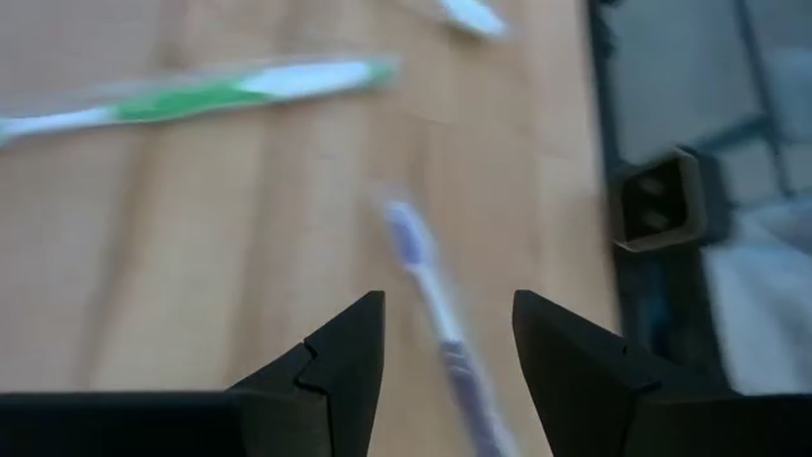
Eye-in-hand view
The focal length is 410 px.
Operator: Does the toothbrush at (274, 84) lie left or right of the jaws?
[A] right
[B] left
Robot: B
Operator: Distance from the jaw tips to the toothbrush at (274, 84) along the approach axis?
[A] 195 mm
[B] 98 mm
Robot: B
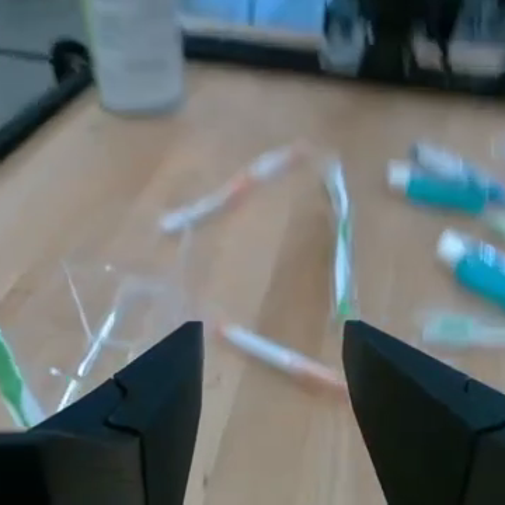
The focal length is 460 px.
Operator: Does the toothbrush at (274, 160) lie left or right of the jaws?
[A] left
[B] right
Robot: B
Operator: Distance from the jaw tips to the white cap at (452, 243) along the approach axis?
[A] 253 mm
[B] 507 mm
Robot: A
